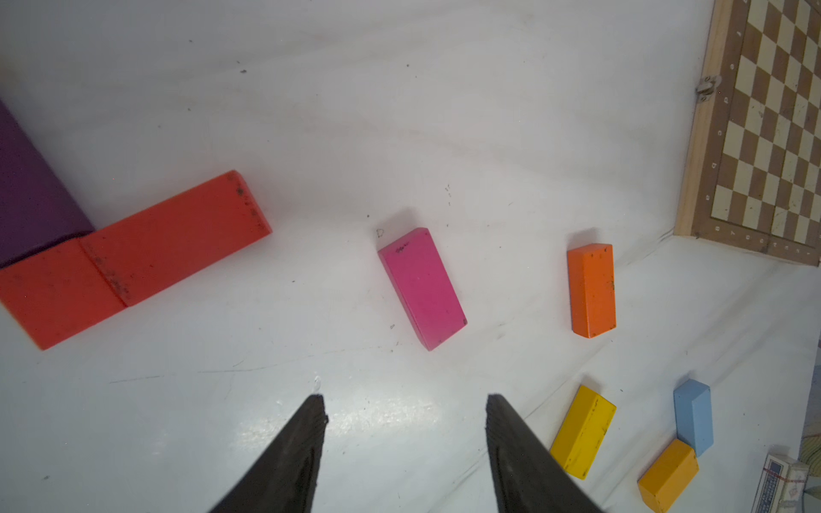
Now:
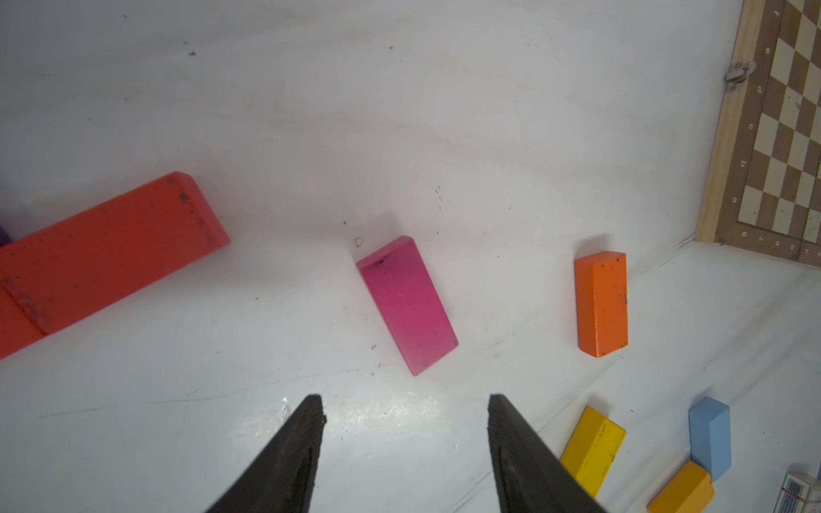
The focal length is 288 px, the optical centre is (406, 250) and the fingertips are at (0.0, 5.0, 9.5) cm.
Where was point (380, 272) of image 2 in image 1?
[400, 258]
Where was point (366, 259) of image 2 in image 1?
[387, 247]
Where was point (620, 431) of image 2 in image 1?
[611, 406]
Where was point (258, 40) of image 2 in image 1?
[298, 60]
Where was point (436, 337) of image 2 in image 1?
[447, 317]
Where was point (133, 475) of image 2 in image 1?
[185, 439]
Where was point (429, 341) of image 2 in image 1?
[441, 321]
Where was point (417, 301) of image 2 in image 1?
[432, 285]
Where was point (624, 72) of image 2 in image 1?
[607, 85]
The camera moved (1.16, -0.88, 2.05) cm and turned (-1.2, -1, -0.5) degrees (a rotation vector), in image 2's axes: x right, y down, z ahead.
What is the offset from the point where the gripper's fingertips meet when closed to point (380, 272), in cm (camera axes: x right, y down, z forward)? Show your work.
Match in image 1: (400, 258)
Lens distortion: small
Without the rotation = (400, 258) rotated by (1.2, 1, 0.5) degrees = (405, 252)
Shift in x = 405 - 380 = 25 px
Pixels from centre = 405 - 406 = -1 px
Depth = (focal length · move right - pixels from centre · move ahead) / shift = (288 · 1.16 - (-1) · 2.05) / 25 = (334.08 - (-2.05)) / 25 = 336.13 / 25 = 13.4 cm
Right of the camera = (x - centre x) · depth / focal length = (380 - 406) · 13.4 / 288 = -1.2 cm
Down from the camera = (y - centre y) · depth / focal length = (272 - 250) · 13.4 / 288 = 1.0 cm
From the fingertips = (right, down, depth) - fingertips = (-1.2, 1.0, 13.4) - (0.0, 5.0, 9.5) = (-1.2, -4.0, 3.9) cm
Between the fingers? no
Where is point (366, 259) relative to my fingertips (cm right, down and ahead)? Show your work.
Match in image 1: (387, 247)
Lens distortion: small
Without the rotation = (387, 247) rotated by (1.2, 1, 0.5) degrees = (392, 241)
Shift in x = 392 - 366 = 26 px
Pixels from centre = 392 - 406 = -14 px
Depth = (focal length · move right - pixels from centre · move ahead) / shift = (288 · 1.16 - (-14) · 2.05) / 26 = (334.08 - (-28.7)) / 26 = 362.78 / 26 = 14.0 cm
Right of the camera = (x - centre x) · depth / focal length = (366 - 406) · 14.0 / 288 = -1.9 cm
Down from the camera = (y - centre y) · depth / focal length = (259 - 250) · 14.0 / 288 = 0.4 cm
From the fingertips = (right, down, depth) - fingertips = (-1.9, 0.4, 14.0) - (0.0, 5.0, 9.5) = (-1.9, -4.6, 4.5) cm
Between the fingers? no
